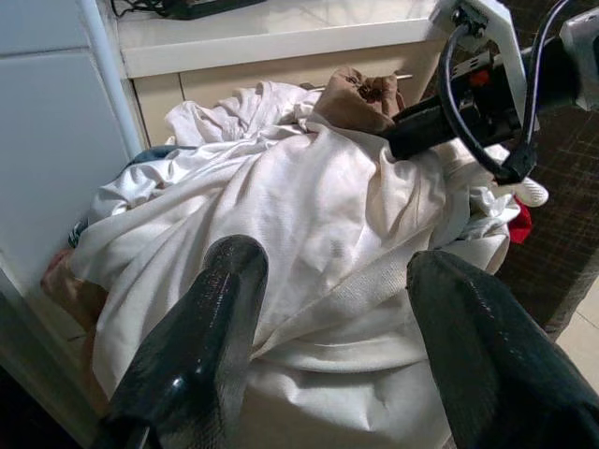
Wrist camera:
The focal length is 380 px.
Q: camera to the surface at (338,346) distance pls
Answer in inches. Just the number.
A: 10.8
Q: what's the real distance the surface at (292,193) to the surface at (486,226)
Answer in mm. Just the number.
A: 192
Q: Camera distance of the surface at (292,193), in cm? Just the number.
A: 24.1
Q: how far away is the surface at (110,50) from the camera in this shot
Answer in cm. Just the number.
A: 27.6
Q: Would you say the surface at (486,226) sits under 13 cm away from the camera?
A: no
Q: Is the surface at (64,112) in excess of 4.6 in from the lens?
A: yes
